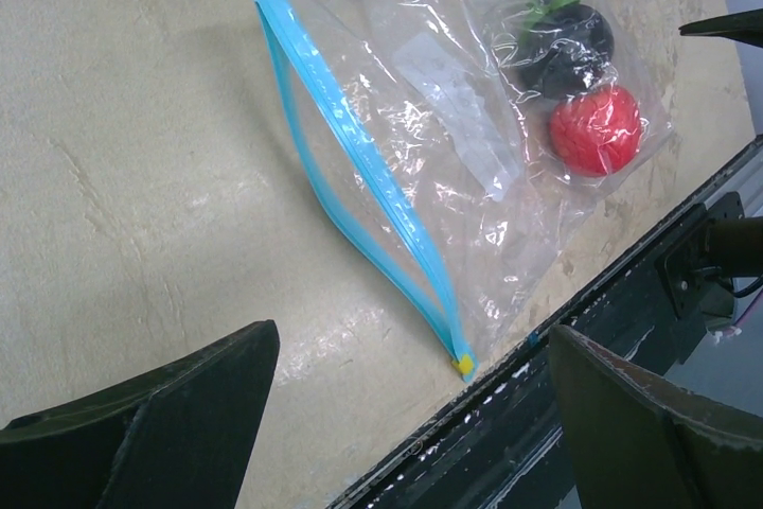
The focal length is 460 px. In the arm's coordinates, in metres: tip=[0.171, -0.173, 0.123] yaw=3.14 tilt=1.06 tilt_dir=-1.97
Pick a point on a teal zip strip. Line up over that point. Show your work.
Teal zip strip: at (295, 53)
Going straight down, the gripper lands at: (295, 318)
Error right in the image ≈ -0.023 m
Error up in the image ≈ 0.115 m
Image right, in the arm's axes = (cos(yaw), sin(yaw)) = (cos(3.14), sin(3.14)) = (-1.000, 0.002)
Image up, in the arm's axes = (-sin(yaw), cos(yaw)) = (-0.002, -1.000)
Move = error right × image right + error up × image up = -0.023 × (-1.000, 0.002) + 0.115 × (-0.002, -1.000) = (0.023, -0.115) m
Target = tip + move = (0.171, -0.173) + (0.023, -0.115) = (0.194, -0.288) m
Distance to move = √(0.023² + (-0.115)²) = 0.117 m
Lined up already (within 0.02 m)? 0.117 ≥ 0.02, so no
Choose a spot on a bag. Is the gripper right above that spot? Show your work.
Bag: at (489, 147)
Going straight down, the gripper lands at: (295, 318)
Error right in the image ≈ 0.134 m
Error up in the image ≈ 0.118 m
Image right, in the arm's axes = (cos(yaw), sin(yaw)) = (cos(3.14), sin(3.14)) = (-1.000, 0.002)
Image up, in the arm's axes = (-sin(yaw), cos(yaw)) = (-0.002, -1.000)
Move = error right × image right + error up × image up = 0.134 × (-1.000, 0.002) + 0.118 × (-0.002, -1.000) = (-0.134, -0.118) m
Target = tip + move = (0.171, -0.173) + (-0.134, -0.118) = (0.037, -0.291) m
Distance to move = √((-0.134)² + (-0.118)²) = 0.179 m
Lined up (within 0.02 m)? 0.179 ≥ 0.02, so no
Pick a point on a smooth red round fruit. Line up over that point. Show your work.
Smooth red round fruit: at (595, 122)
Going straight down, the gripper lands at: (295, 318)
Error right in the image ≈ 0.195 m
Error up in the image ≈ 0.137 m
Image right, in the arm's axes = (cos(yaw), sin(yaw)) = (cos(3.14), sin(3.14)) = (-1.000, 0.002)
Image up, in the arm's axes = (-sin(yaw), cos(yaw)) = (-0.002, -1.000)
Move = error right × image right + error up × image up = 0.195 × (-1.000, 0.002) + 0.137 × (-0.002, -1.000) = (-0.195, -0.137) m
Target = tip + move = (0.171, -0.173) + (-0.195, -0.137) = (-0.024, -0.310) m
Distance to move = √((-0.195)² + (-0.137)²) = 0.238 m
Lined up already (within 0.02 m)? 0.238 ≥ 0.02, so no
